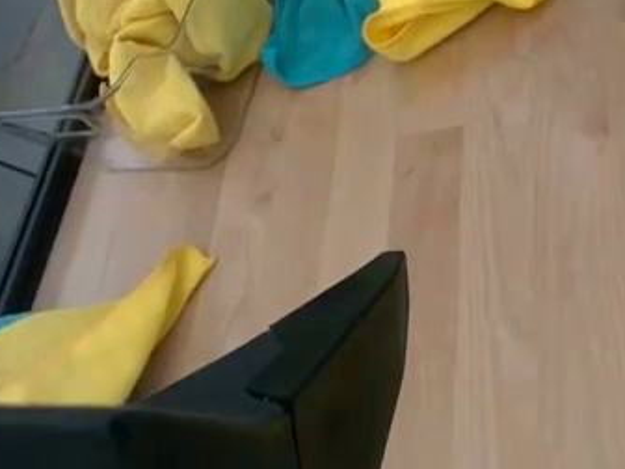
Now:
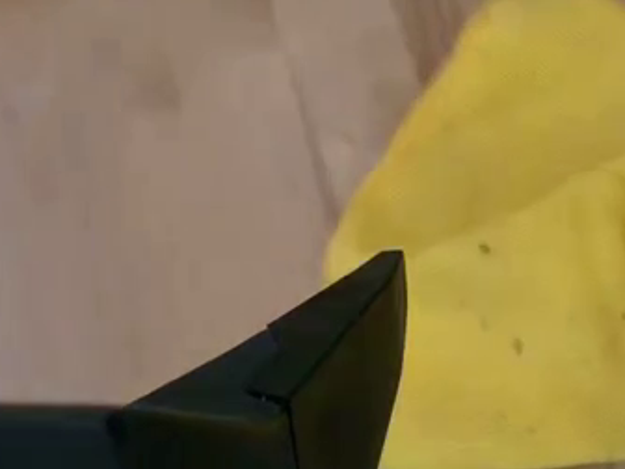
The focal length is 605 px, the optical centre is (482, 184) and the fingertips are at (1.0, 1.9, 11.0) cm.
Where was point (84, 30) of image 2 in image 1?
[550, 75]
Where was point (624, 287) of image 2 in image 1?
out of view
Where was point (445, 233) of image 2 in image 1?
out of view
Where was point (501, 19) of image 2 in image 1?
out of view
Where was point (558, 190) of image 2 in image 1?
out of view
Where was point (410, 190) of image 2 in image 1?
out of view
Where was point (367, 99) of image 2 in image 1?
out of view
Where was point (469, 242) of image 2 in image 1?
out of view
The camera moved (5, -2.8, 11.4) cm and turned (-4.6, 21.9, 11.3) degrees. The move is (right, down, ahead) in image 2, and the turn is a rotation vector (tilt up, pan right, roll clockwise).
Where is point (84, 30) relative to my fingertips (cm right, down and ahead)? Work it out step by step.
Match in image 1: (550, 75)
Lens distortion: small
Corrected for the turn = (550, 75) rotated by (4.6, -21.9, -11.3) degrees = (285, 30)
Parallax in x = 285 − 84 = 201 px
Pixels from centre = 285 − 482 = -197 px
Depth = (focal length × move right − pixels from centre × move ahead) ÷ parallax = (605 × 5 − (-197) × 11.4) ÷ 201 = (3025 − (-2245.8)) ÷ 201 = 5270.8 ÷ 201 = 26.2 cm
Right of the camera ≈ -17.5 cm
Down from the camera ≈ -6.8 cm
Offset = (right, down, depth) − fingertips = (-17.5, -6.8, 26.2) − (1.0, 1.9, 11.0) = (-18.5, -8.7, 15.2) cm
If I closed now, would that point be between the fingertips? no
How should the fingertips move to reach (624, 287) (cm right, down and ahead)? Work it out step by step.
Match in image 1: out of view, so can't triangulate
Depth by eye ≈ 19.4 cm
Right of the camera = (x − centre x) × depth ÷ focal length = (624 − 482) × 19.4 ÷ 605 = 4.6 cm
Down from the camera = (y − centre y) × depth ÷ focal length = (287 − 184) × 19.4 ÷ 605 = 3.3 cm
Offset = (right, down, depth) − fingertips = (4.6, 3.3, 19.4) − (1.0, 1.9, 11.0) = (3.6, 1.4, 8.4) cm
If I closed now, would that point be between the fingertips? no
